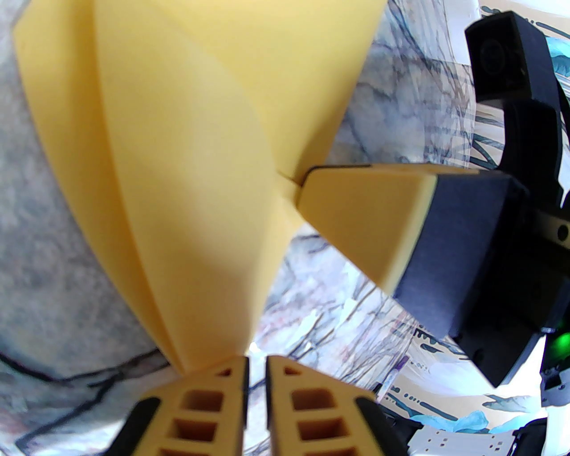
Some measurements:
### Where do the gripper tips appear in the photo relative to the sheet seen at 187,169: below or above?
below

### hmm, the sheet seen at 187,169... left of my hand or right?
left

